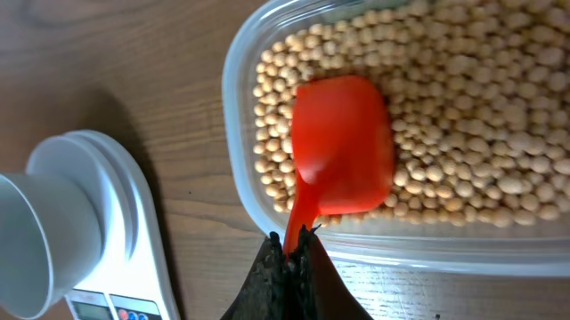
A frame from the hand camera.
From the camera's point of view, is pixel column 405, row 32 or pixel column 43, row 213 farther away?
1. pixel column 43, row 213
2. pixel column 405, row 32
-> 1
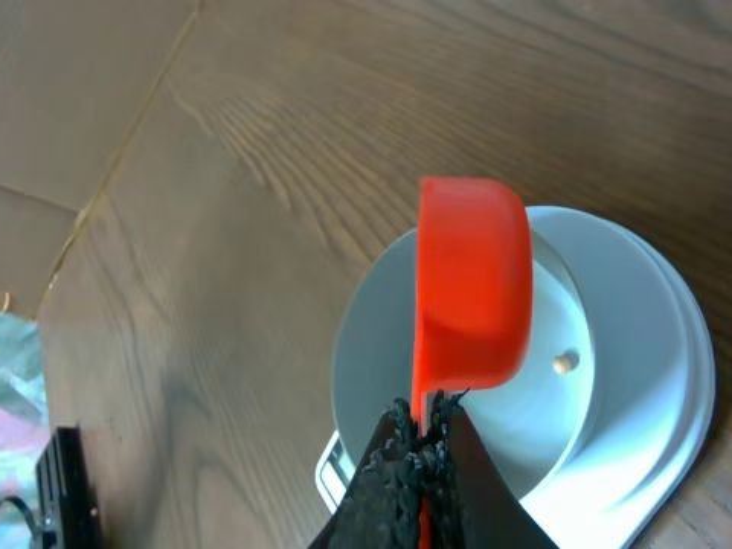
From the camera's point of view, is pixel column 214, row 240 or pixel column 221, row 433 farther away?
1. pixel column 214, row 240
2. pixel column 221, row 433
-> 1
